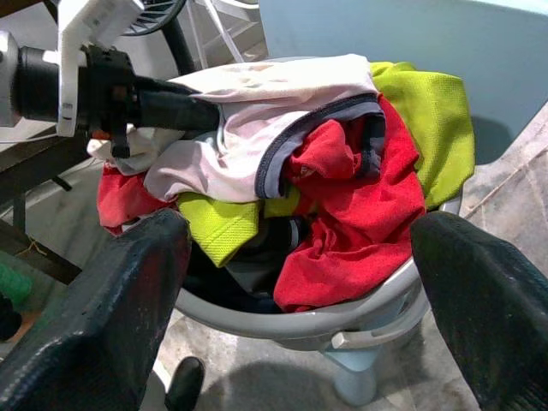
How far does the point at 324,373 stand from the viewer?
30.58 inches

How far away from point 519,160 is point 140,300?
117.0 centimetres

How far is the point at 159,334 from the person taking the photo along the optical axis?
0.267ft

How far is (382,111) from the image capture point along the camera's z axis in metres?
0.286

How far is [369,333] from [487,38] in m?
0.316

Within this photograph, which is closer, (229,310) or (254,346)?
(229,310)

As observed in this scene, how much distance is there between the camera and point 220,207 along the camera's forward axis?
27.7 centimetres

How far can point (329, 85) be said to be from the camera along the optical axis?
0.911 ft

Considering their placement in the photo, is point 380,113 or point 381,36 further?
point 381,36

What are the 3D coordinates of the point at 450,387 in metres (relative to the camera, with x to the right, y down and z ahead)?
(0.372, 0.391, 0.726)

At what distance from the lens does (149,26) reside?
0.567 meters

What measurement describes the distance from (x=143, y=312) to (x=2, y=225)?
0.894 meters

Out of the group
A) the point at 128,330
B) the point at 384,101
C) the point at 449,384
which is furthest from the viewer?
the point at 449,384

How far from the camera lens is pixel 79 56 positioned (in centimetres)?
22.5

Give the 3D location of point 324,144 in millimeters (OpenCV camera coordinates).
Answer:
(38, -44, 264)

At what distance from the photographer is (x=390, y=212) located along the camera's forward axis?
0.874 feet

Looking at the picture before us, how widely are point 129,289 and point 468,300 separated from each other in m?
0.071

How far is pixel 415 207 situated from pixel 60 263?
3.027 ft

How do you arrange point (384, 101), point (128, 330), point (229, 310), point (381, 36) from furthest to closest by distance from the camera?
1. point (381, 36)
2. point (384, 101)
3. point (229, 310)
4. point (128, 330)

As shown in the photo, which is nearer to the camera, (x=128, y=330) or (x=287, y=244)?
(x=128, y=330)

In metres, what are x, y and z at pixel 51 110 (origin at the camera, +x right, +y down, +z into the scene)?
(-0.151, -0.062, 0.233)

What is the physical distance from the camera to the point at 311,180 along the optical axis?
0.281 metres

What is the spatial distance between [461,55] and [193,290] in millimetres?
371
